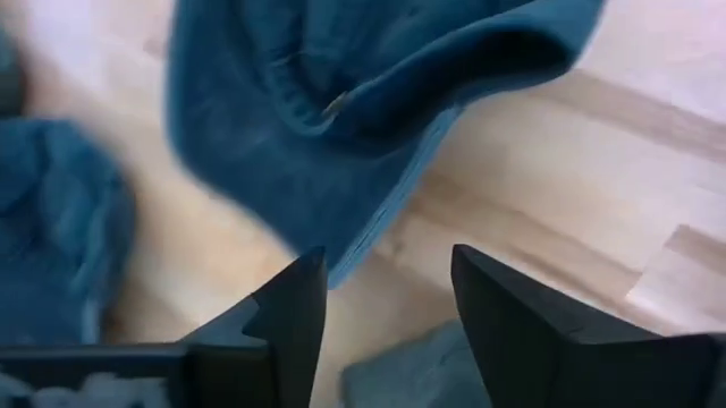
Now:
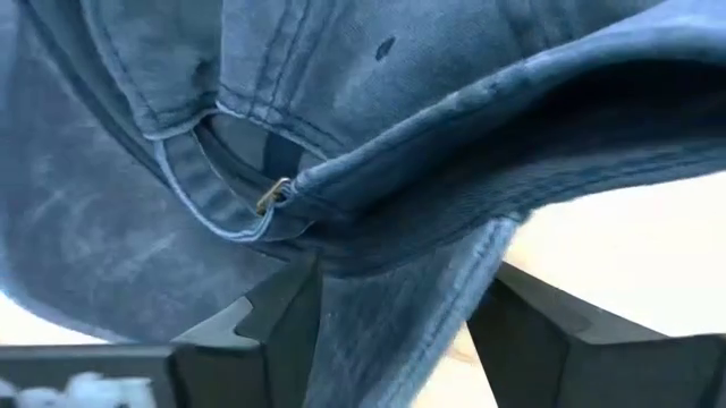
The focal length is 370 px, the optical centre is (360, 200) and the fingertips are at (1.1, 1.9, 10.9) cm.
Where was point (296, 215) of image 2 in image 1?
[347, 118]
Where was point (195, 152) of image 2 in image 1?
[288, 77]
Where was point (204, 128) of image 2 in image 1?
[291, 63]
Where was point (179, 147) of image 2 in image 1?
[280, 73]
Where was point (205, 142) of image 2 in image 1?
[291, 73]
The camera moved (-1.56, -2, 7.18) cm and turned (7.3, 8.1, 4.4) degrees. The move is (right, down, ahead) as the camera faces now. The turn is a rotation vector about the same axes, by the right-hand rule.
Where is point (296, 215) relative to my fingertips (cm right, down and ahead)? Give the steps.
Same point in image 1: (347, 118)
Lens distortion: small
Without the rotation = (347, 118) rotated by (-7.3, -8.1, -4.4) degrees = (290, 169)
Disparity in y = 169 - 215 = -46 px
Pixels from centre = 169 - 200 = -31 px
Depth = (focal length * move down - pixels from centre * move ahead) / disparity = (370 * (-2) - (-31) * 7.18) / (-46) = (-740 - (-222.58)) / (-46) = -517.42 / (-46) = 11.2 cm
Right of the camera = (x - centre x) * depth / focal length = (296 - 360) * 11.2 / 370 = -1.9 cm
Down from the camera = (y - centre y) * depth / focal length = (215 - 200) * 11.2 / 370 = 0.5 cm
Offset = (right, down, depth) - fingertips = (-1.9, 0.5, 11.2) - (1.1, 1.9, 10.9) = (-3.0, -1.4, 0.3) cm
Is that point where the fingertips would close? maybe
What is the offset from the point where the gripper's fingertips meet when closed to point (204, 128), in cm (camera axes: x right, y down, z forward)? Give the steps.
Same point in image 1: (291, 63)
Lens distortion: small
Without the rotation = (291, 63) rotated by (-7.3, -8.1, -4.4) degrees = (230, 118)
Disparity in x = 230 - 204 = 26 px
Pixels from centre = 230 - 360 = -130 px
Depth = (focal length * move right - pixels from centre * move ahead) / disparity = (370 * (-1.56) - (-130) * 7.18) / 26 = (-577.2 - (-933.4)) / 26 = 356.2 / 26 = 13.7 cm
Right of the camera = (x - centre x) * depth / focal length = (204 - 360) * 13.7 / 370 = -5.8 cm
Down from the camera = (y - centre y) * depth / focal length = (128 - 200) * 13.7 / 370 = -2.7 cm
Offset = (right, down, depth) - fingertips = (-5.8, -2.7, 13.7) - (1.1, 1.9, 10.9) = (-6.9, -4.6, 2.8) cm
Is that point where the fingertips would close? no
